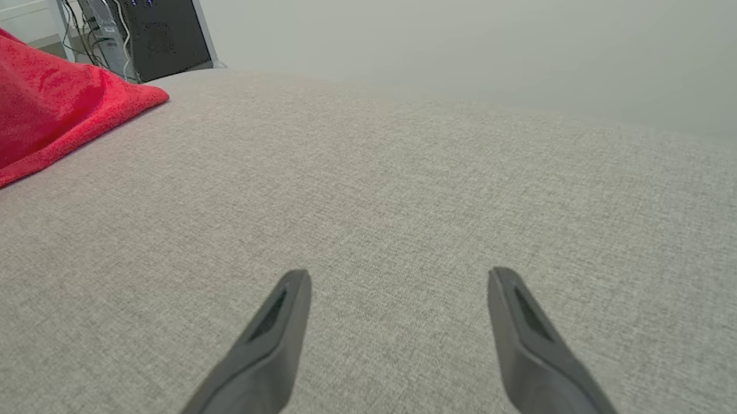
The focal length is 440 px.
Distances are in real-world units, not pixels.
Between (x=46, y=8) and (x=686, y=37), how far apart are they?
93.41 inches

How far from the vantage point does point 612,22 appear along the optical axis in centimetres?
50.3

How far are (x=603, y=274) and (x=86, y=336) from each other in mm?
201

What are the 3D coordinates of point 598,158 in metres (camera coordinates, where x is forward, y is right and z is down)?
(0.241, 0.128, -0.027)

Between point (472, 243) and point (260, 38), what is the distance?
2.629 ft

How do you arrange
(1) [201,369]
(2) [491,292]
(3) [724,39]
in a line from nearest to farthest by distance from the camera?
(2) [491,292]
(1) [201,369]
(3) [724,39]

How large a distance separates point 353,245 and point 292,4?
0.696m

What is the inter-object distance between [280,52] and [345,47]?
6.49 inches

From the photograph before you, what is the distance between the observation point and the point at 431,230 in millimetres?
196

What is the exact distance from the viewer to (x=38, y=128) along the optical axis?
0.315 metres

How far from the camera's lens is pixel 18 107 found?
0.299 metres

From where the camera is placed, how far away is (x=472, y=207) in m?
0.207

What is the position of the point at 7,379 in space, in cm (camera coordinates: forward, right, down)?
(16.1, -13.4, 6.4)

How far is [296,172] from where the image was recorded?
259 millimetres

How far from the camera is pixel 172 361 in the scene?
15.4 cm

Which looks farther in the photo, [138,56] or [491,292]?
[138,56]

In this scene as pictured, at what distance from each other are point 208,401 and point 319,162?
206mm

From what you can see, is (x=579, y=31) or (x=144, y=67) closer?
(x=579, y=31)

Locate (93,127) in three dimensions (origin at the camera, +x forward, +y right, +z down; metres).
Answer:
(0.349, -0.211, -0.060)

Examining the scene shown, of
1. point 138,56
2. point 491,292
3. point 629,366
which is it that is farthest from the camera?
point 138,56

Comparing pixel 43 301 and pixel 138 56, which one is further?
pixel 138 56

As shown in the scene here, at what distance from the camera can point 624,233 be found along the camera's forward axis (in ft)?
0.585

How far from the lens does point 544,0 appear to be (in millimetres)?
536
